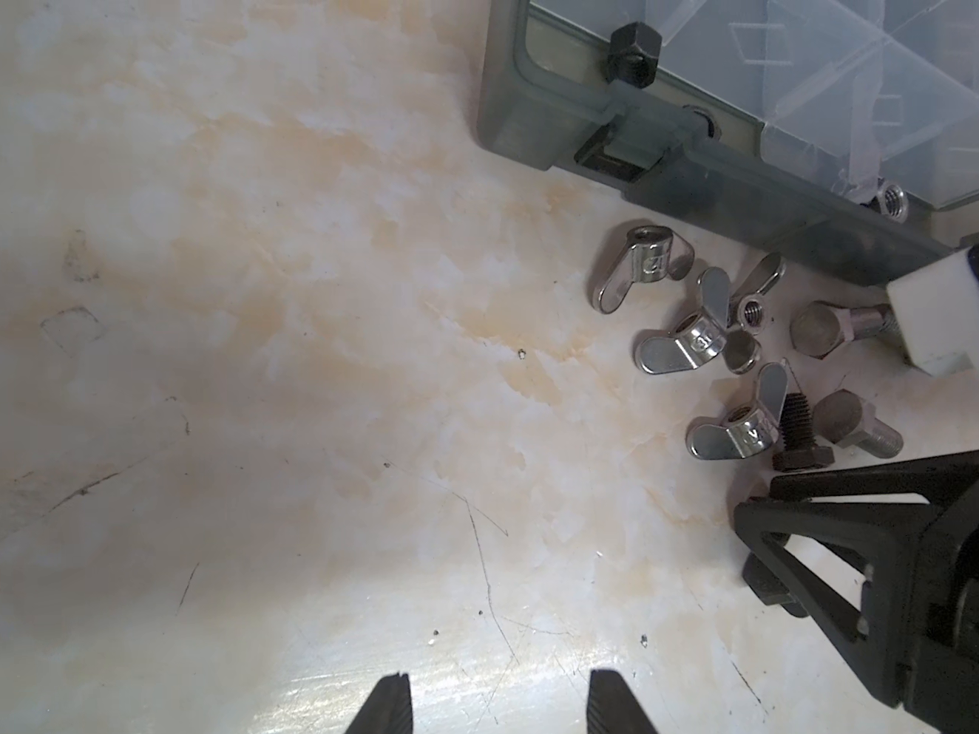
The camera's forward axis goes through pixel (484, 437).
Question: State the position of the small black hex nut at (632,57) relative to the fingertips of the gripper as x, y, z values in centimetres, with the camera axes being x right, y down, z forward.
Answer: (5.7, -18.9, 10.2)

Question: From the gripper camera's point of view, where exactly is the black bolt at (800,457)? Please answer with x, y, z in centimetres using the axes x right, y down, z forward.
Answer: (14.1, 1.2, 22.5)

